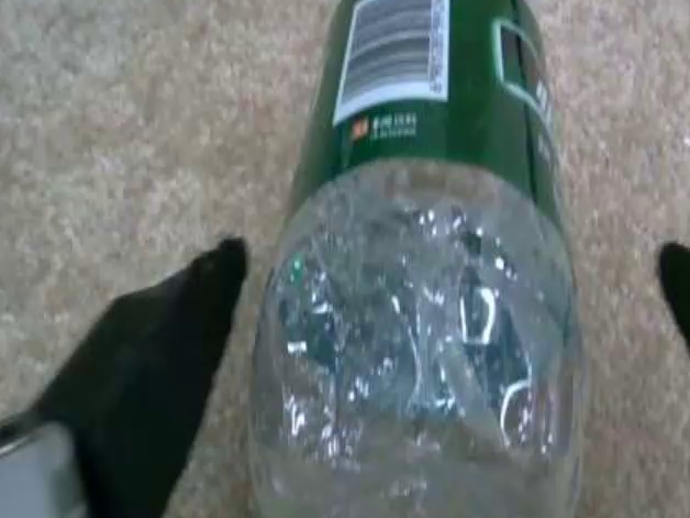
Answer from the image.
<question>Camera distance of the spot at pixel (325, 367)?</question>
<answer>I'd say 8.4 centimetres.</answer>
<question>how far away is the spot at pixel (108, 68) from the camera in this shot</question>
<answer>I'd say 18.2 centimetres.</answer>
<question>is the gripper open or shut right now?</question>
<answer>the gripper is open.</answer>
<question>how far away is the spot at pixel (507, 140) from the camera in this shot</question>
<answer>Roughly 8.7 centimetres.</answer>
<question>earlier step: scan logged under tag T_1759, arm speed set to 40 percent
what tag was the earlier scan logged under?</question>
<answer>the scan was logged under tag T_1759.</answer>
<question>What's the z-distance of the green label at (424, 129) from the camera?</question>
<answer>8.5 centimetres or so.</answer>
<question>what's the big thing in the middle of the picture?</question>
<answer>it's a clear plastic bottle with a green label.</answer>
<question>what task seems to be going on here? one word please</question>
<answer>grasping</answer>
